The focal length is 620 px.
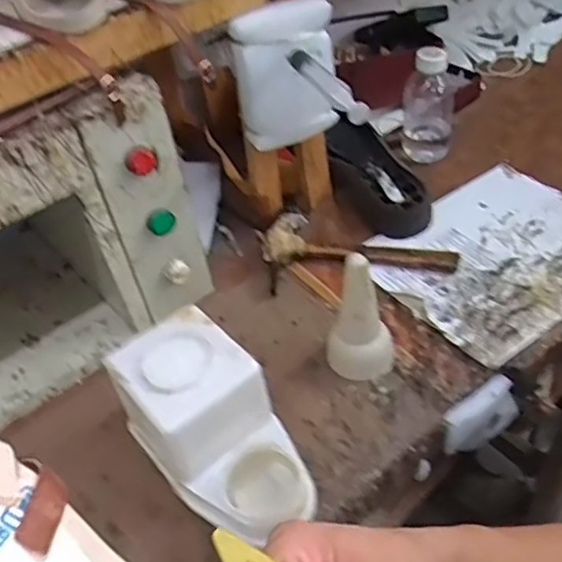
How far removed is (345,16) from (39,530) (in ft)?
3.38

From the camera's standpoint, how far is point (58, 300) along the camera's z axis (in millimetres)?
768

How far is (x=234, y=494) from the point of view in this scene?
0.54 m

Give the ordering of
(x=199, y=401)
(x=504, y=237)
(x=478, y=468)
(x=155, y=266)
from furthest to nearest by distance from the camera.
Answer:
(x=478, y=468)
(x=504, y=237)
(x=155, y=266)
(x=199, y=401)

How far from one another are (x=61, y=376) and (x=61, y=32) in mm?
360

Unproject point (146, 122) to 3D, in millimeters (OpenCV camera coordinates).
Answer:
(-127, -150, 584)

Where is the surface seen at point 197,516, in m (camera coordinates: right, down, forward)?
(-0.074, 0.209, 0.558)

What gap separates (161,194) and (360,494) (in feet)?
1.15

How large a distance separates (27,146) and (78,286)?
29.5 cm

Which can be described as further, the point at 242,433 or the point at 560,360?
the point at 560,360

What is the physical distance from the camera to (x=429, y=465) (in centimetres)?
62.7

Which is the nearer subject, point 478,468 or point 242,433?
point 242,433

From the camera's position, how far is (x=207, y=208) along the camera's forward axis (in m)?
0.83

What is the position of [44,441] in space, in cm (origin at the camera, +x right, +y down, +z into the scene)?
(-23.5, 15.9, 63.0)

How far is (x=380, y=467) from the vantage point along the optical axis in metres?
0.57

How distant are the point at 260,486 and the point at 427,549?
0.838 feet

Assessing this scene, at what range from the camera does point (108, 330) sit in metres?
0.73

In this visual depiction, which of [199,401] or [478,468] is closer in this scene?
[199,401]

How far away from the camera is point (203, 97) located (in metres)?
0.91

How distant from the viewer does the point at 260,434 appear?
565 millimetres

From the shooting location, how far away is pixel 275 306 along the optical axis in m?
0.72

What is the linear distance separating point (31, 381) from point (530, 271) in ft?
1.90

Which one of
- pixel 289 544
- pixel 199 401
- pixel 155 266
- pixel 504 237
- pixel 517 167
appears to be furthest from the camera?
pixel 517 167
